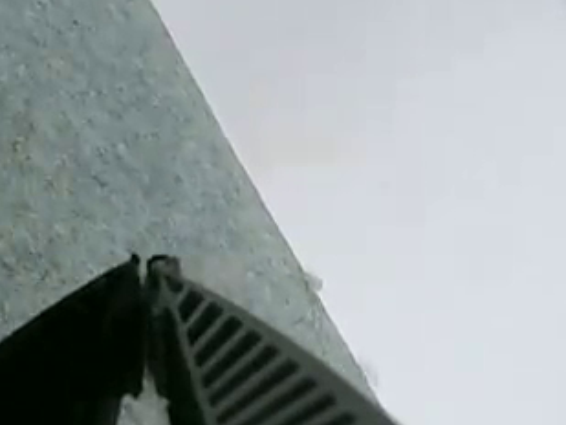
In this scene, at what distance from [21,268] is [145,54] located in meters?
0.195

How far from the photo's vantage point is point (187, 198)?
1.329 ft

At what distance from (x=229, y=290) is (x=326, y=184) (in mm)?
108

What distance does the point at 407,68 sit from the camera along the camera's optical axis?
45.3 centimetres

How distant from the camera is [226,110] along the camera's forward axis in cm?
48.4

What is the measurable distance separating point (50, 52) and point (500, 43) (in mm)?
230

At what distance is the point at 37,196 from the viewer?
303 millimetres

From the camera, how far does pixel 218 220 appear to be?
42.4 cm

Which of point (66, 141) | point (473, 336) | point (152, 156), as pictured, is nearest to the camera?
point (66, 141)

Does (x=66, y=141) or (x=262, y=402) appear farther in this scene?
(x=66, y=141)

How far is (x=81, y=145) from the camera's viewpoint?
13.60 inches

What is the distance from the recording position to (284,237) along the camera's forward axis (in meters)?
0.490

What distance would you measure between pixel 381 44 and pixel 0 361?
0.376 m

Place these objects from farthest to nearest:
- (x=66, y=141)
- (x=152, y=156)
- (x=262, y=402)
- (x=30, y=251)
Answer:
(x=152, y=156) > (x=66, y=141) > (x=30, y=251) > (x=262, y=402)

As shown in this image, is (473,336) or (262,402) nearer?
(262,402)

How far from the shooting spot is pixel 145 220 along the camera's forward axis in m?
0.363

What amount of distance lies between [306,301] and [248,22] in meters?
0.162

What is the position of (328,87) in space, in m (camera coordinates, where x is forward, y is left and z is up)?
(0.466, -0.026, 0.070)

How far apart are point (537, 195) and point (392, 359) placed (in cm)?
12.3

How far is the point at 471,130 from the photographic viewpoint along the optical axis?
0.451 metres

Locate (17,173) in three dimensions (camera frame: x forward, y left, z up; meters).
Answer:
(0.299, 0.099, 0.014)

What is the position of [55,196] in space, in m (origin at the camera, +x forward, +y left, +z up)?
(0.314, 0.088, 0.006)

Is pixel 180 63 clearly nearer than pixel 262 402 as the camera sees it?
No
